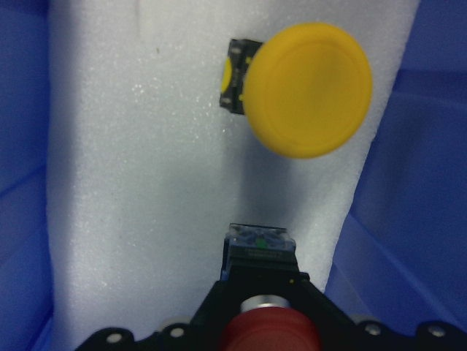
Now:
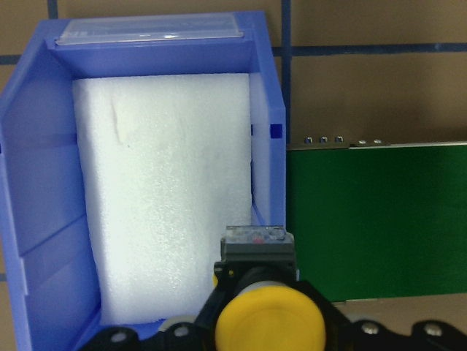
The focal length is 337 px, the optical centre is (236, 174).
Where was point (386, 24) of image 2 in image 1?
out of view
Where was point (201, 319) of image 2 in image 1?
on the gripper
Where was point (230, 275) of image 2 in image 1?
moved
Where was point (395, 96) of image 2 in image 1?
out of view
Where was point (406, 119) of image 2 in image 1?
out of view
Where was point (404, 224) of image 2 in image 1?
out of view
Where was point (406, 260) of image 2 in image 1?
out of view
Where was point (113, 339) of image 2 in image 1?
on the gripper
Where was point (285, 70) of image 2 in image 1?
out of view
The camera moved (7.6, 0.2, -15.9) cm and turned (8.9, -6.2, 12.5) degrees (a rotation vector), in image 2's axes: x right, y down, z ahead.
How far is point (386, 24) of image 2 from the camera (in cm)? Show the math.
Same point in image 1: out of view, so can't triangulate
Depth by eye: about 35.5 cm
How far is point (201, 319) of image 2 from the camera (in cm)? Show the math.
Same point in image 1: it moves with the camera, so can't triangulate
Depth by eye: about 12.1 cm
